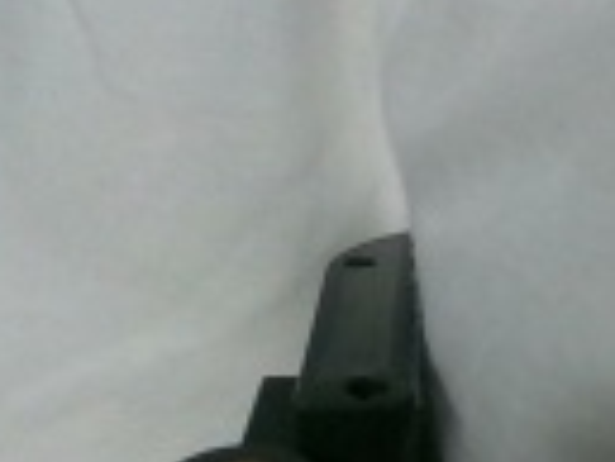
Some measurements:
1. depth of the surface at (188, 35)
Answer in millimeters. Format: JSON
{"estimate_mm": 114}
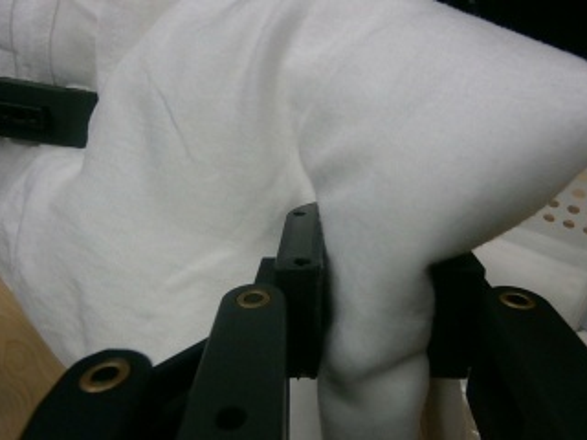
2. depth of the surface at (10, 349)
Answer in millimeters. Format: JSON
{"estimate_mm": 373}
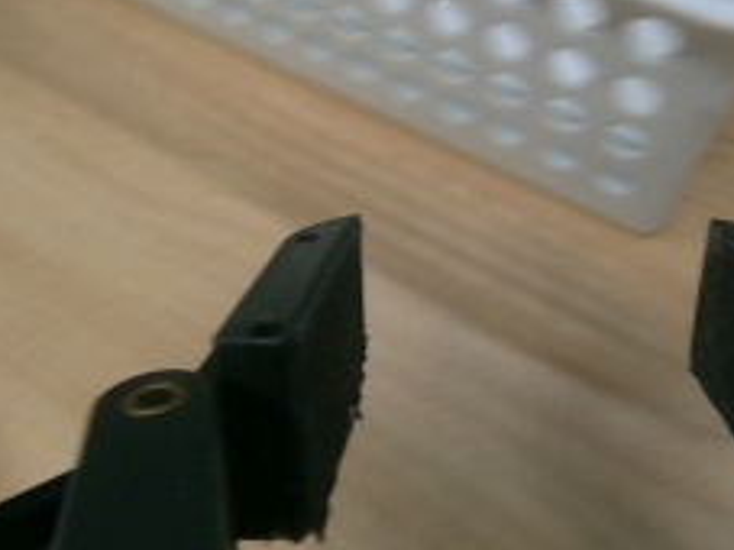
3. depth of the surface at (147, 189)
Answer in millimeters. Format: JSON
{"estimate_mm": 207}
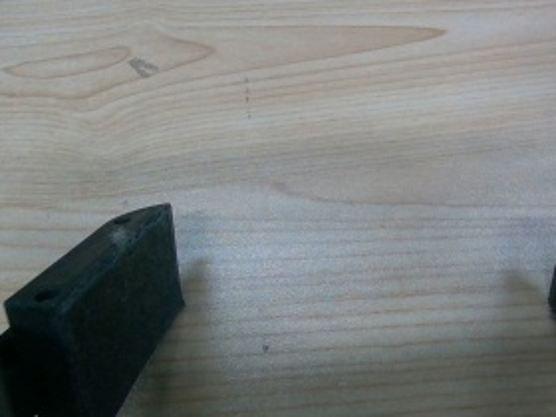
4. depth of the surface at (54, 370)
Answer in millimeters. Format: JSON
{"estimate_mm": 65}
